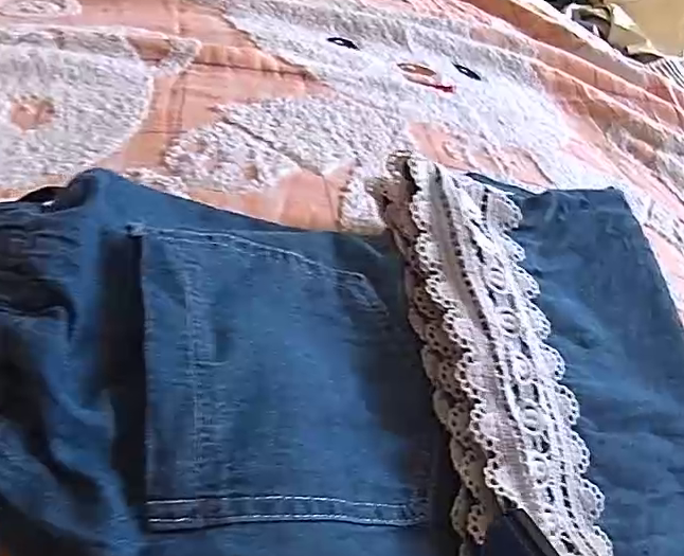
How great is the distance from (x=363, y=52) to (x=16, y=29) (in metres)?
0.26

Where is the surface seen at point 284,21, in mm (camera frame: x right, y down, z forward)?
(-39, -205, 495)

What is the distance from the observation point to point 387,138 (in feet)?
1.28

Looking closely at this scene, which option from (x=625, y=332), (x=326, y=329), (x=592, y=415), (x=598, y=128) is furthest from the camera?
(x=598, y=128)

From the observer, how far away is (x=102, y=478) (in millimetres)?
146

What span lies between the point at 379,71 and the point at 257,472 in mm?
367

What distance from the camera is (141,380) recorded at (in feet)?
0.55

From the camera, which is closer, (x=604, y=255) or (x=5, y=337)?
(x=5, y=337)

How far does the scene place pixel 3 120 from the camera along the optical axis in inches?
11.65

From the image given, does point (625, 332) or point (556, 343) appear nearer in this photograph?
point (556, 343)

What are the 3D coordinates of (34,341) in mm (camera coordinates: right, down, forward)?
(-76, 15, 150)

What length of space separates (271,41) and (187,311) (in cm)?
30.7

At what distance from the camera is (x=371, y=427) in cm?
21.2

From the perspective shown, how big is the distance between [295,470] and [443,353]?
8.6cm

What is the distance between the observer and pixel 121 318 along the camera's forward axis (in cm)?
17.5

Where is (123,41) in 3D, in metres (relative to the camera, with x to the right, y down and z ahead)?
(-0.127, -0.147, 0.365)

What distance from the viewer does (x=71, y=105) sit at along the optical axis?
0.32 meters

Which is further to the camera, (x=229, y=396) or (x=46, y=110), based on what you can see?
(x=46, y=110)

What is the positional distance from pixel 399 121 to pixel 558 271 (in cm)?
15.8

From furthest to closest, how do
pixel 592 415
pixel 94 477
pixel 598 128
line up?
1. pixel 598 128
2. pixel 592 415
3. pixel 94 477

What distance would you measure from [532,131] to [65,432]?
1.424 feet

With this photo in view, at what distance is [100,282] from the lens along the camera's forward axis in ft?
0.57

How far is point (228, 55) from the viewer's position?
1.294ft
